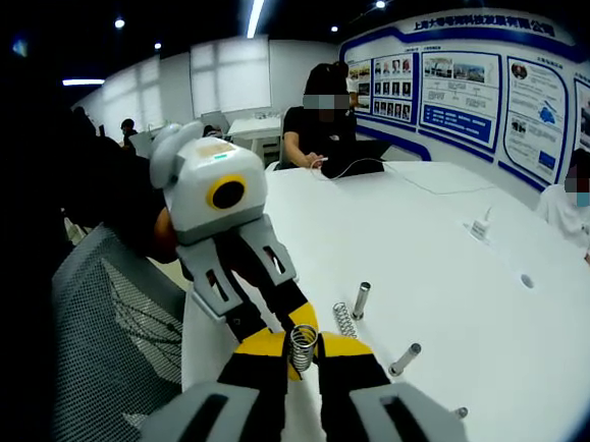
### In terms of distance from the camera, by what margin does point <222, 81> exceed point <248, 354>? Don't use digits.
three hundred forty-six centimetres

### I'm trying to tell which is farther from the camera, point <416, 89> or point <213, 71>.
point <213, 71>

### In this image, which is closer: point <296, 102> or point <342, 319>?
point <342, 319>

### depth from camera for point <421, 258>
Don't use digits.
thirty-two centimetres

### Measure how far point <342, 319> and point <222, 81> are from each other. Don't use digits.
four hundred seventy centimetres

